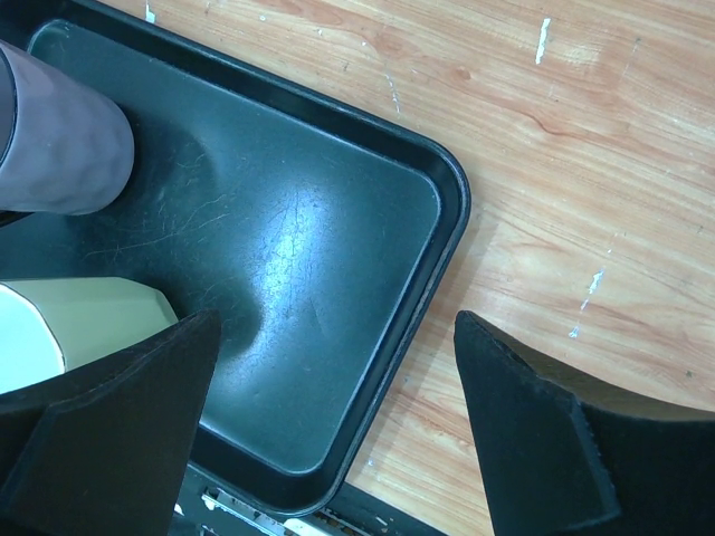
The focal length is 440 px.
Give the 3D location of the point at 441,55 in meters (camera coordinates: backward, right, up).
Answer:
(-0.259, 0.053, 0.126)

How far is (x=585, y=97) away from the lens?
0.246 meters

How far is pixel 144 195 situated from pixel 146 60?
0.091 m

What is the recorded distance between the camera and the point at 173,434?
0.369 feet

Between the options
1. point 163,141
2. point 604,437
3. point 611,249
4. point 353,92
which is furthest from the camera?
point 163,141

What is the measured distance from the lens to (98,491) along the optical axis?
8.0 cm

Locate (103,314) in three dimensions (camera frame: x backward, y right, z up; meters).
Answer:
(-0.213, -0.124, -0.024)

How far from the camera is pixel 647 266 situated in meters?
0.243

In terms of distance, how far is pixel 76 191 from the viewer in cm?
25.4

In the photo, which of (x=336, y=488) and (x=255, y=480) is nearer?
(x=336, y=488)

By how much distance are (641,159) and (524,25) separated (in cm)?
10.2

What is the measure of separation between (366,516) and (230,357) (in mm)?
135

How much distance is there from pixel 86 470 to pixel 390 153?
22.2cm

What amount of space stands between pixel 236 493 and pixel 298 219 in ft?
0.563

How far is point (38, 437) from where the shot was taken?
6.4cm

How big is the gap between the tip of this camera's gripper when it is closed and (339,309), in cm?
12.4

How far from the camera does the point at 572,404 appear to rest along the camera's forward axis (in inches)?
2.87

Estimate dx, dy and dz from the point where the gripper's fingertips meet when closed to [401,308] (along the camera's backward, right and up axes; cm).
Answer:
(-11.4, 3.5, -0.7)

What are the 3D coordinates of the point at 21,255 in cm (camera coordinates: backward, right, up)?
(-31.1, -24.0, 0.7)

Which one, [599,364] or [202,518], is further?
[202,518]

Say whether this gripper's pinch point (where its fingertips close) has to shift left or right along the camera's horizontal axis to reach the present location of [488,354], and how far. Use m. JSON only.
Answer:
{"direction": "right", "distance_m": 0.042}

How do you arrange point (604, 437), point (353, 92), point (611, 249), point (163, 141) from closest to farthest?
point (604, 437)
point (611, 249)
point (353, 92)
point (163, 141)

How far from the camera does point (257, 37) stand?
277 millimetres

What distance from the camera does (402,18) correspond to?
0.262 meters

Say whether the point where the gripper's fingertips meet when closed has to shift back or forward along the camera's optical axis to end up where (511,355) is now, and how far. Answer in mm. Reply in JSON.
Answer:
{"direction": "back", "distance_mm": 46}

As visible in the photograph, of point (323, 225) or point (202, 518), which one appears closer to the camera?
point (323, 225)

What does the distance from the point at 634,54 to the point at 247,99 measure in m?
0.229
